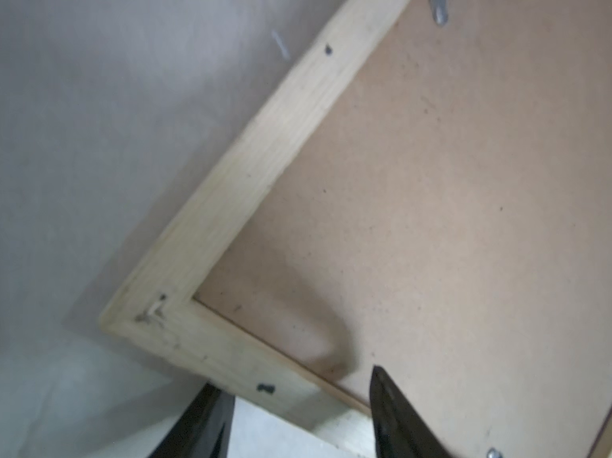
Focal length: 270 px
- Along the hand's own axes, what displacement gets it to the pale wood strip located at (264,165) (centimetres)? Use signs: + is left and up and forward.
= [+1.0, +6.8, +1.7]
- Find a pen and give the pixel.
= no pen visible
